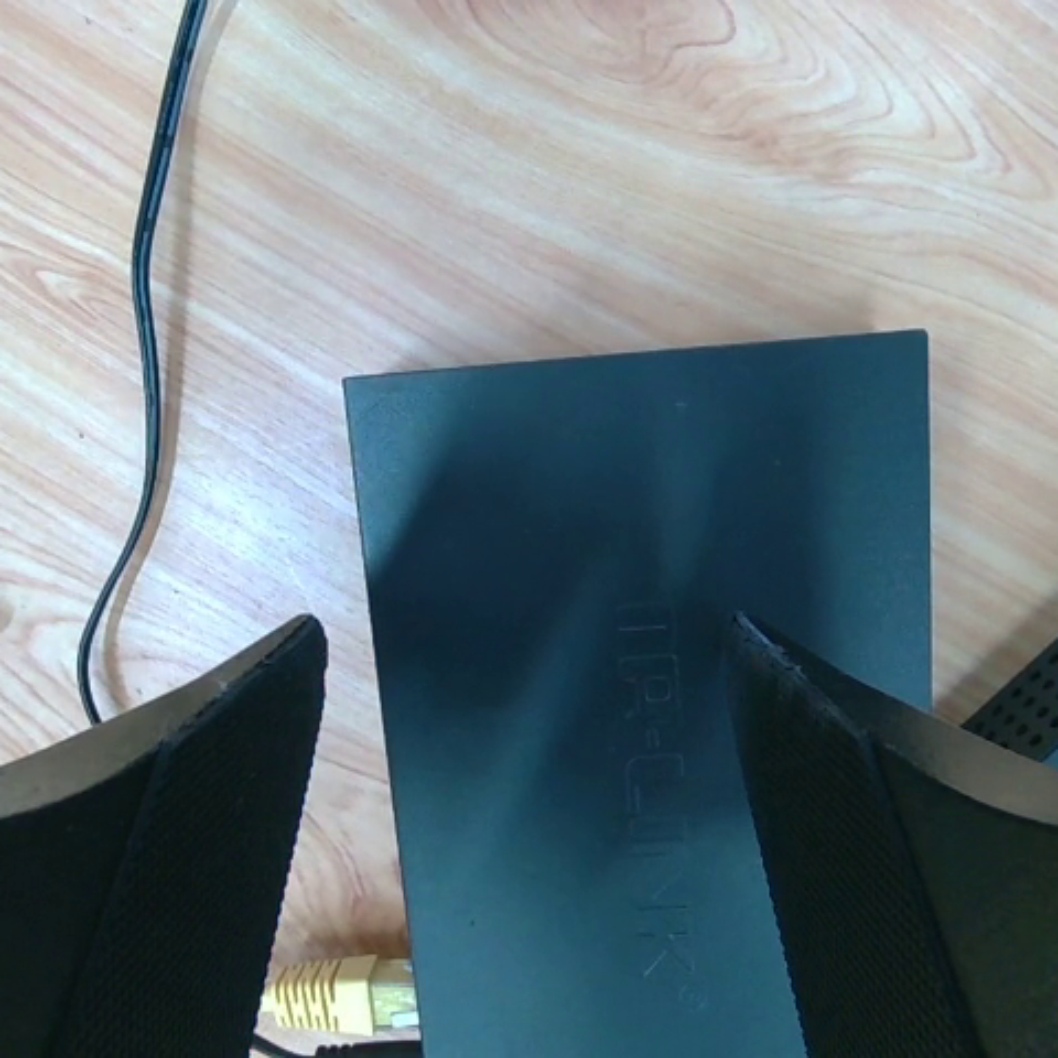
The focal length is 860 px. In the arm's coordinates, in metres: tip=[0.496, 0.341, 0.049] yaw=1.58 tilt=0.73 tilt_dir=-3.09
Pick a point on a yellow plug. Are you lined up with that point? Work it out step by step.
Yellow plug: at (355, 997)
Spot straight below the gripper: (525, 635)
Error right in the image ≈ -0.036 m
Error up in the image ≈ -0.082 m
Image right, in the arm's axes = (cos(yaw), sin(yaw)) = (cos(1.58), sin(1.58)) = (-0.009, 1.000)
Image up, in the arm's axes = (-sin(yaw), cos(yaw)) = (-1.000, -0.009)
Move = error right × image right + error up × image up = -0.036 × (-0.009, 1.000) + (-0.082) × (-1.000, -0.009) = (0.082, -0.035) m
Goal = tip + move = (0.496, 0.341) + (0.082, -0.035) = (0.578, 0.306) m
Length of the move = √(0.082² + (-0.035)²) = 0.089 m
Lined up (within 0.02 m)? 0.089 ≥ 0.02, so no
